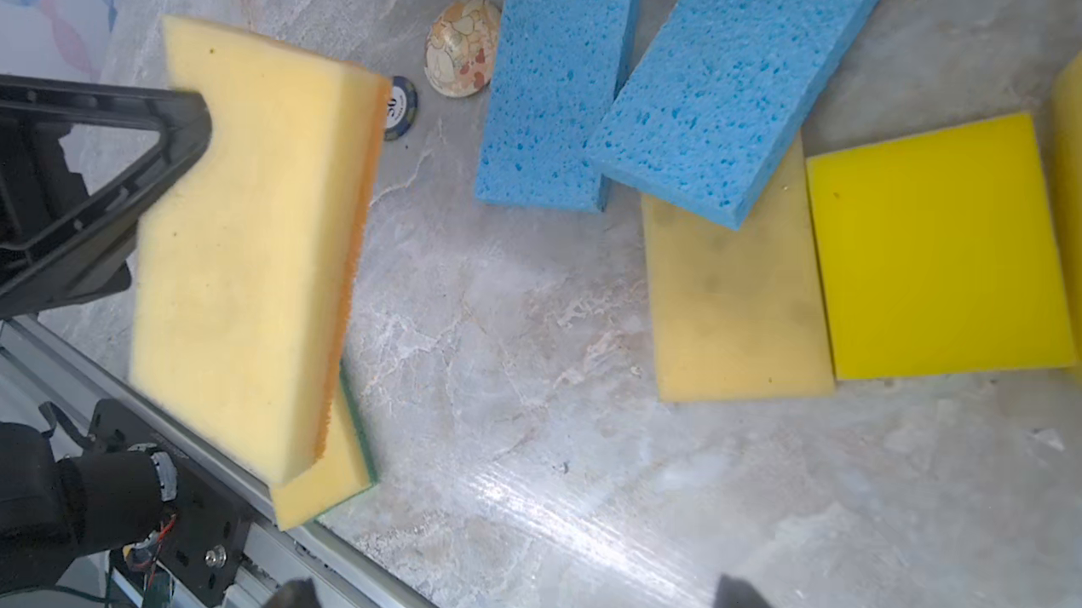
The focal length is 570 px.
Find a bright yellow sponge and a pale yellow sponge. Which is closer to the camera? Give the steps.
Bright yellow sponge: pixel (940, 269), depth ≈ 20.7 cm
Pale yellow sponge: pixel (736, 304), depth ≈ 24.2 cm
Comparison: 20.7 < 24.2
Answer: bright yellow sponge
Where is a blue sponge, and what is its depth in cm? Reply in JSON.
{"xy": [696, 130], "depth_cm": 23.9}
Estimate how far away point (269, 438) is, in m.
0.171
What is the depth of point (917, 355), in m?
0.207
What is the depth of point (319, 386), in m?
0.169
